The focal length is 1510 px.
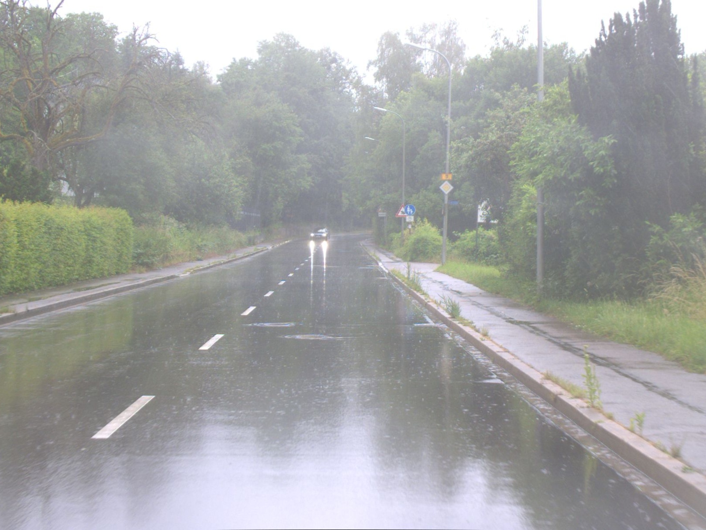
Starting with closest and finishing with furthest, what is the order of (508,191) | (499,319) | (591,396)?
(591,396) < (499,319) < (508,191)

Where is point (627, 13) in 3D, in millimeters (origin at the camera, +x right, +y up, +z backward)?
(4719, 4283, -26002)

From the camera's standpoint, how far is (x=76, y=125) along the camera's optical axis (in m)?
62.2

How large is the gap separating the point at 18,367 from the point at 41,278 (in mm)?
3516

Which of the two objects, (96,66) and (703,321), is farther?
(96,66)

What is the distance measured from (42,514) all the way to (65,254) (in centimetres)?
3100

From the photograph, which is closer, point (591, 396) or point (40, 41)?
point (591, 396)

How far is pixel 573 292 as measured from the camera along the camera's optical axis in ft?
99.9

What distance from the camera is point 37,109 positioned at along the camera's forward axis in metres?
59.7

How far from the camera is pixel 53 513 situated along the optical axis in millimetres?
8142

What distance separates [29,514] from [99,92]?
182 feet

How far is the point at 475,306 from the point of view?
27016 millimetres

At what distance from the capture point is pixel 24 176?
162 feet

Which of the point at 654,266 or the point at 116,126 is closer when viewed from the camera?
the point at 654,266

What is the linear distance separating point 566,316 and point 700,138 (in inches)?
149

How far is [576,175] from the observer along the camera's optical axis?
2586 cm

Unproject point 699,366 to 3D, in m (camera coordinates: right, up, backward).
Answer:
(3.83, -1.12, -16.75)

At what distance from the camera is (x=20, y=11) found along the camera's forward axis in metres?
59.7

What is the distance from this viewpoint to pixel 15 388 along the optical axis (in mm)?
32764

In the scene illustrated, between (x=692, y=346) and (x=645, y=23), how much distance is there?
9.99 metres

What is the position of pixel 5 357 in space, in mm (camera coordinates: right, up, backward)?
(-7233, -1903, -31441)

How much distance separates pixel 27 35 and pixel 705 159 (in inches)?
1479

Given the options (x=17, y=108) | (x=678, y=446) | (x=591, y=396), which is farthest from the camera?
(x=17, y=108)
